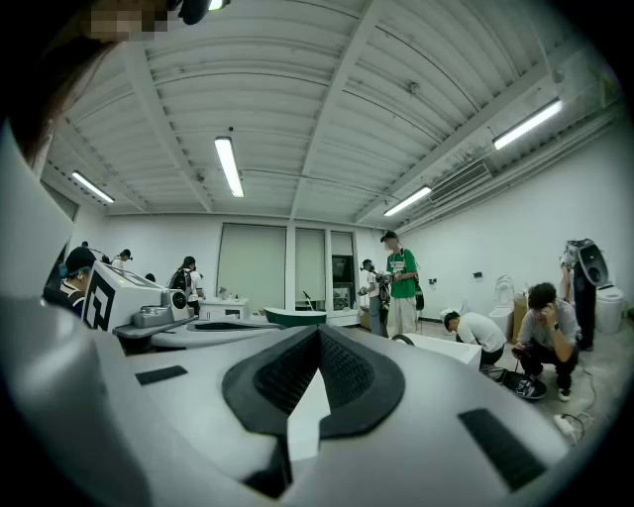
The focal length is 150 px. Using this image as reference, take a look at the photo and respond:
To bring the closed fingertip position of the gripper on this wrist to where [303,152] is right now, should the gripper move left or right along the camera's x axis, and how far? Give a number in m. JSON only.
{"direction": "left", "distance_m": 0.226}

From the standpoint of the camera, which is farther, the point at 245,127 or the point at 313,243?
the point at 313,243

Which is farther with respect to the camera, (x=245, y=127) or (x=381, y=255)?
(x=381, y=255)

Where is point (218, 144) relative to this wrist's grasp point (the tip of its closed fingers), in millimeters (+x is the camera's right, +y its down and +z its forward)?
(-1137, -1276, 1171)

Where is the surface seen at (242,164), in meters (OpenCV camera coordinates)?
(-1.243, -1.401, 2.043)

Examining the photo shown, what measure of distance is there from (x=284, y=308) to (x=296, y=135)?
333.9 centimetres

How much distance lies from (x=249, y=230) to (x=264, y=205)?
0.73 m

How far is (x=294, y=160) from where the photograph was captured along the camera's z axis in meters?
2.10

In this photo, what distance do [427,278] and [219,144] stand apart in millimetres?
4861

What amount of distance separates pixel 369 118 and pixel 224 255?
3781 mm

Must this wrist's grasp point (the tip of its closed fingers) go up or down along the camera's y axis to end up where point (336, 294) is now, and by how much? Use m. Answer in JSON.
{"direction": "down", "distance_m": 1.092}

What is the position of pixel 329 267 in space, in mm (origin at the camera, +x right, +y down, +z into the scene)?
(251, 409, 3822)

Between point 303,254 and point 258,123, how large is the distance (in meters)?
2.94

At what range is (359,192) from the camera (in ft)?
9.70

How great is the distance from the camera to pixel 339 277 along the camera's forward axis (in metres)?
4.01

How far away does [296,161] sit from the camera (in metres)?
2.12

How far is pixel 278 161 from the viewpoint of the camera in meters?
2.09

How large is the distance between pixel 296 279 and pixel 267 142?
2.92m

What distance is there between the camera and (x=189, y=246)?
2.89 meters

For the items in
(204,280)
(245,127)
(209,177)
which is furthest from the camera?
(204,280)

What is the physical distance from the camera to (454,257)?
106.80 inches

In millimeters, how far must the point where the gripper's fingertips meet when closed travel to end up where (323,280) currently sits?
3828

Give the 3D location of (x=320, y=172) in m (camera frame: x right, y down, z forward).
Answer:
(0.014, -1.366, 2.394)

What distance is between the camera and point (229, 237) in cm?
330.6

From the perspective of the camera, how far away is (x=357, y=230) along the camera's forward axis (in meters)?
4.26

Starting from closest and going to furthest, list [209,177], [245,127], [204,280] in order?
[245,127]
[209,177]
[204,280]

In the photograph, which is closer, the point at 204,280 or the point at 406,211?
the point at 204,280
